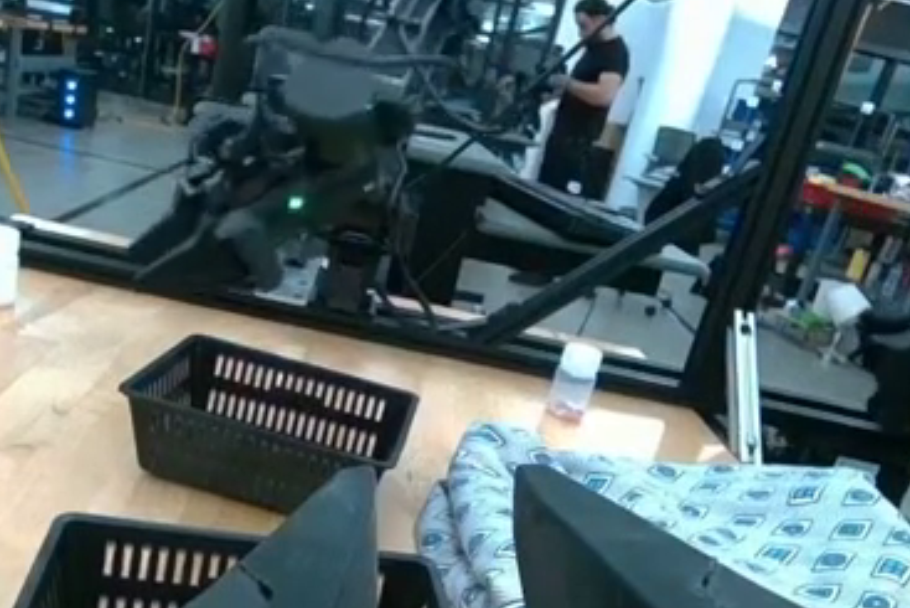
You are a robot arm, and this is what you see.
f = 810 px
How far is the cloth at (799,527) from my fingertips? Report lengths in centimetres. Around 44.6 centimetres to the cloth at (799,527).
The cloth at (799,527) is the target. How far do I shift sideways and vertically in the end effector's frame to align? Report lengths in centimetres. You'd move 24.2 centimetres right and 20.5 centimetres down.
